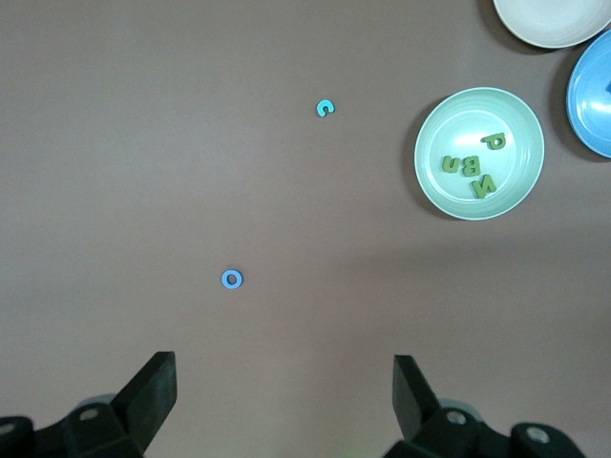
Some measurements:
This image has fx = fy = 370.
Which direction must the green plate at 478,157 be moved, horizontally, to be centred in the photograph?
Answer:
Left
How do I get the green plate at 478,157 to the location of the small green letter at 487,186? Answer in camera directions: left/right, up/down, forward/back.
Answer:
Right 1.5 cm, down 4.5 cm, forward 0.3 cm
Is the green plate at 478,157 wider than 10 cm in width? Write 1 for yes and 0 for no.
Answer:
1
